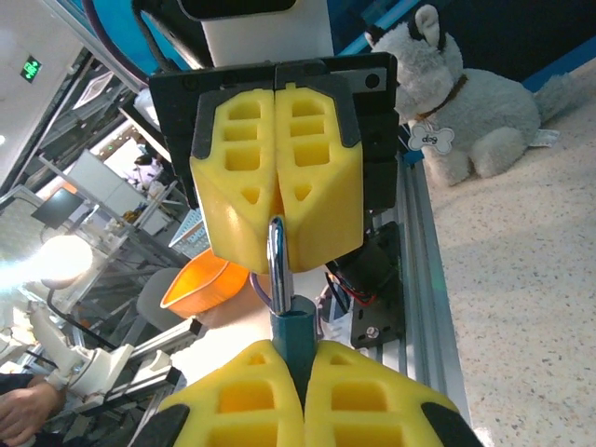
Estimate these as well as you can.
Operator: Which one is farther, camera-wise: the spot at (354, 179) or the spot at (121, 186)?
Robot: The spot at (121, 186).
Operator: Distance from camera to the silver shackle @ (277, 256): does it exceed 4 centimeters? (yes/no)
Robot: Yes.
Operator: How far is the spot at (473, 342) from where the picture was taken? I need it in cm.
Robot: 34.0 centimeters.
Operator: Is the spot at (31, 137) located more distant from the camera compared to the small teal padlock @ (298, 335)? (yes/no)
Robot: Yes.
Operator: Which one is less deep in the scene, the spot at (542, 106) or the spot at (331, 178)?
Robot: The spot at (331, 178).
Operator: Quick check: how far is the silver shackle @ (277, 256) from the small teal padlock @ (298, 335)? I need it in cm.
Robot: 1.8 centimeters.
